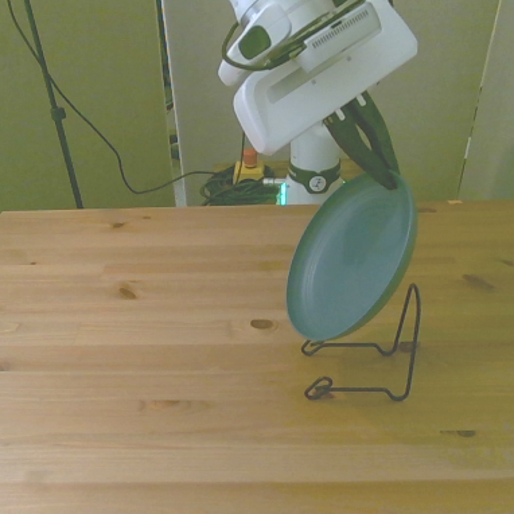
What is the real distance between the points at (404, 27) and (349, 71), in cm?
7.6
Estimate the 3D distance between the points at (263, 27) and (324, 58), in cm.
7.2
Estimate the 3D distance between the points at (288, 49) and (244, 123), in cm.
8.3
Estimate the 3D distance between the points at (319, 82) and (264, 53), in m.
0.06
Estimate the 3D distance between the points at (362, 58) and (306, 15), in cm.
7.7
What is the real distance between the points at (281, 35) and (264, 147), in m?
0.10
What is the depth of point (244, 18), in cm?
50.3
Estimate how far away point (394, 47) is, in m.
0.53
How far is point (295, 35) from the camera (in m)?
0.49
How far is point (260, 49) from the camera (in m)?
0.48
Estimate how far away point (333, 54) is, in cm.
51.5
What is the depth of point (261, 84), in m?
0.50
